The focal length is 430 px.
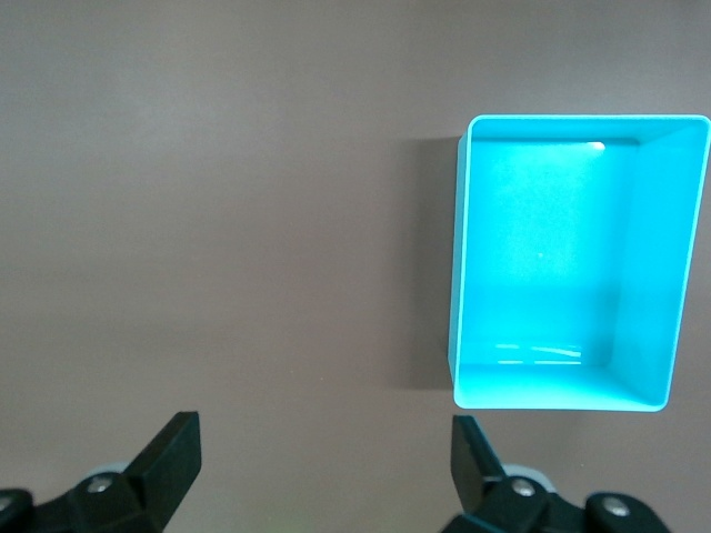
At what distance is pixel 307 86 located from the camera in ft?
1.716

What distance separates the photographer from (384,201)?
21.52 inches

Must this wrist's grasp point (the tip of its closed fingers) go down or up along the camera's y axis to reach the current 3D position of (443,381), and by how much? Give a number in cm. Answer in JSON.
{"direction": "down", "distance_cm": 9.6}

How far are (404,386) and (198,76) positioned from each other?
483 mm

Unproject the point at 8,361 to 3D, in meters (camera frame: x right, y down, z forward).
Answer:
(-0.499, 0.133, 0.607)

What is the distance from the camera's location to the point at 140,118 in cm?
53.7

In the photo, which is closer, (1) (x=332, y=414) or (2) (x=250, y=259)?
(2) (x=250, y=259)

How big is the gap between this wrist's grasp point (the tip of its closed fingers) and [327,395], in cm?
45.4

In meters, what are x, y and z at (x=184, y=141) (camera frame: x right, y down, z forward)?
(-0.219, -0.160, 0.541)

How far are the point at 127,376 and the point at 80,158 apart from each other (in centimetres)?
30.3

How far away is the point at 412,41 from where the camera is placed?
20.04 inches

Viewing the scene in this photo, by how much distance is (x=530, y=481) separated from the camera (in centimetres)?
10.6

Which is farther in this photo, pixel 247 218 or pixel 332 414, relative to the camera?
pixel 332 414

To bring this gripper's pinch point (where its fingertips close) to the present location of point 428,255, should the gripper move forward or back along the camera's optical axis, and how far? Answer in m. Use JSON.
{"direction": "forward", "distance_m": 0.394}

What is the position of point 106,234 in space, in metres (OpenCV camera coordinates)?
(-0.335, -0.044, 0.567)

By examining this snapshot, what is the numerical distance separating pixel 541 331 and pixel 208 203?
0.470 m

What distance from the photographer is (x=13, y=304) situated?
0.591 metres

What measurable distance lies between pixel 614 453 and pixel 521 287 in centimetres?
28.3

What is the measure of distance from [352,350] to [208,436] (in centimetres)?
25.0

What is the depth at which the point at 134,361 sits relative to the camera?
0.601 metres

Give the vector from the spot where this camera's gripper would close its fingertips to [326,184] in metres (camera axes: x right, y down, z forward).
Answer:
(-0.030, -0.165, 0.381)

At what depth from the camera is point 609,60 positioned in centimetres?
50.5

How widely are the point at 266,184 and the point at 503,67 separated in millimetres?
323

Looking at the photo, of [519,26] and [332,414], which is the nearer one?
[519,26]

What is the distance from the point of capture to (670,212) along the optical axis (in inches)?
18.43
